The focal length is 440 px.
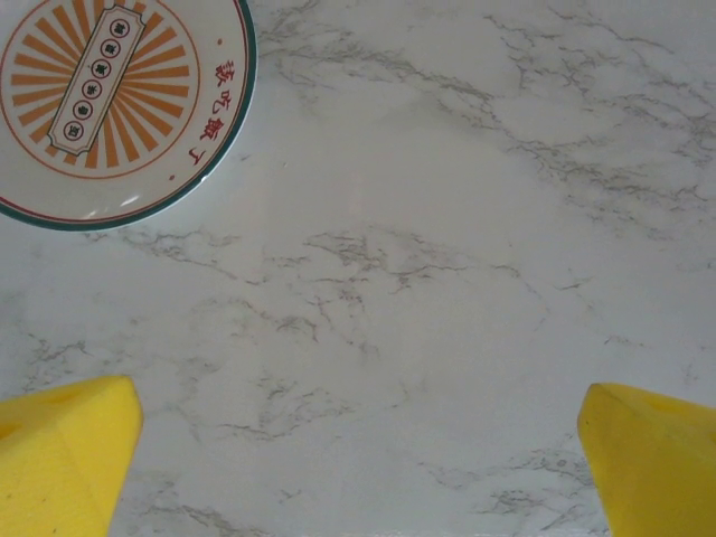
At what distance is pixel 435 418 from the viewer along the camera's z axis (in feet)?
0.865

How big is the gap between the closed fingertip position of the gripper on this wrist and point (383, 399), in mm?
177

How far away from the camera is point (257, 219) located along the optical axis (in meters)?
0.271

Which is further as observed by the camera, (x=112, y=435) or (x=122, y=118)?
(x=122, y=118)

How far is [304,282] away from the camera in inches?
10.58

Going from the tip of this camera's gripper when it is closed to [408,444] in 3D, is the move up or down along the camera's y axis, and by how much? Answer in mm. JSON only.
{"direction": "down", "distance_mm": 78}

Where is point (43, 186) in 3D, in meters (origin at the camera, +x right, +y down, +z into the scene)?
(-0.191, -0.049, 0.265)

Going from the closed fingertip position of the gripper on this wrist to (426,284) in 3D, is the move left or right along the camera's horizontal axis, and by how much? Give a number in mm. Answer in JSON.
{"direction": "right", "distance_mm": 42}

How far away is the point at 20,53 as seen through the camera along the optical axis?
273mm

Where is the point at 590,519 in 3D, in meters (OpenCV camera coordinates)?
(0.140, 0.152, 0.260)

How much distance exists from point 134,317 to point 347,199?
15.0cm

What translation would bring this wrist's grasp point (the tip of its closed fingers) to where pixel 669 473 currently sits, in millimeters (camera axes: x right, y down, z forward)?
(49, 4, -25)

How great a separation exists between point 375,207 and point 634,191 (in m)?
0.163

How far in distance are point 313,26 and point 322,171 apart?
95 millimetres

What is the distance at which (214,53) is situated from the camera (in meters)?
0.271

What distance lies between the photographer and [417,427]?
26.3cm

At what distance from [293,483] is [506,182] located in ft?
0.738

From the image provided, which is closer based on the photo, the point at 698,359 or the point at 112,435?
the point at 112,435

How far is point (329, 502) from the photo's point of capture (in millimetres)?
261

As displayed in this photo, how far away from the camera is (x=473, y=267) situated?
10.60 inches

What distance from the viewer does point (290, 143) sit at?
0.898ft

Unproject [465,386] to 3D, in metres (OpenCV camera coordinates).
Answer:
(0.066, 0.073, 0.265)

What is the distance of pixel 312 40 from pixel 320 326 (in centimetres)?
18.1

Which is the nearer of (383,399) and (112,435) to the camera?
(112,435)

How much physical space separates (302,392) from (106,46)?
0.248m
